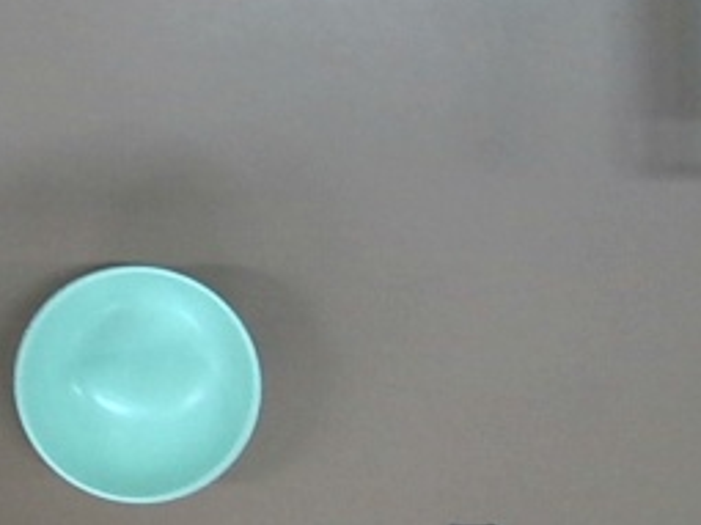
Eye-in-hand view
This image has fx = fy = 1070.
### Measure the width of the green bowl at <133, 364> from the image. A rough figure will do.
14 cm

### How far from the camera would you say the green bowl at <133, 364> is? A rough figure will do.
64 cm

